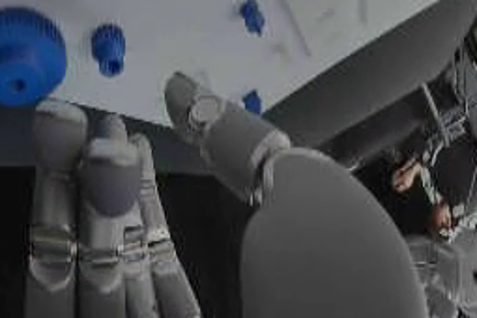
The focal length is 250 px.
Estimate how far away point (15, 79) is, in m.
0.114
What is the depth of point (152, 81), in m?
0.201
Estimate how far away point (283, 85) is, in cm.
28.5
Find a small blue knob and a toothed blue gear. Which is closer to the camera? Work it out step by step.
Small blue knob: at (109, 47), depth ~ 13.2 cm
Toothed blue gear: at (15, 53), depth ~ 10.3 cm
Compare the depths: 10.3 < 13.2
Closer: toothed blue gear
